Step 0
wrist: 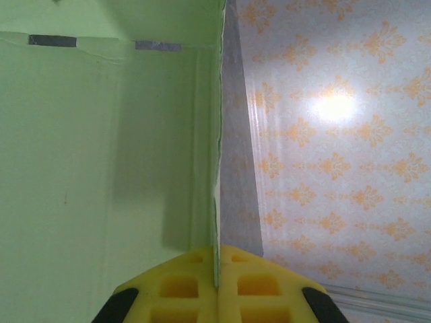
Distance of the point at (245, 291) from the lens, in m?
0.073 m

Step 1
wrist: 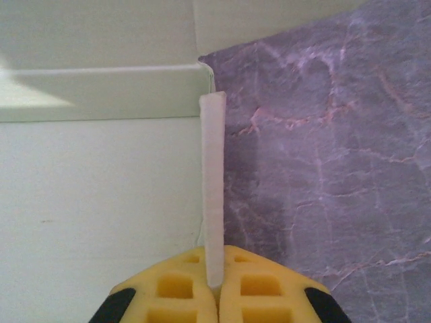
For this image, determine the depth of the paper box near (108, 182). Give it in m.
0.111 m

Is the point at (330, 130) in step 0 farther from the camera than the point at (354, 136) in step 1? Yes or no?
Yes

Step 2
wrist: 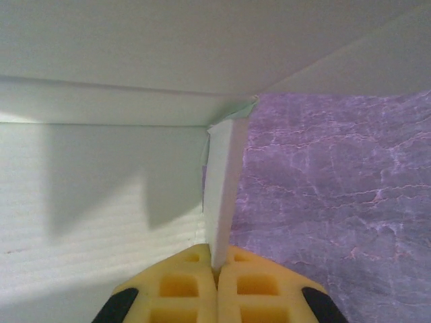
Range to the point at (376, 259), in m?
0.214 m

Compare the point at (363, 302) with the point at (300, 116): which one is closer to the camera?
The point at (363, 302)

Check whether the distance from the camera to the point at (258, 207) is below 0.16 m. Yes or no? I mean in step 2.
No

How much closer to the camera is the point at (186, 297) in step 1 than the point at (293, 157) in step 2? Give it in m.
0.209 m

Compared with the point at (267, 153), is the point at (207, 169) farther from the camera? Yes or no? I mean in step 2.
No

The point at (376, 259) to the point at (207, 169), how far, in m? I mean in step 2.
0.188 m

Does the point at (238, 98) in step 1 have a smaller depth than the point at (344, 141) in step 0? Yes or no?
Yes

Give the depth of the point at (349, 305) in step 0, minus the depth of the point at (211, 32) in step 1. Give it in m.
0.498 m

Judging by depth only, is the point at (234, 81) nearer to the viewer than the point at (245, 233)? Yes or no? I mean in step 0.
Yes

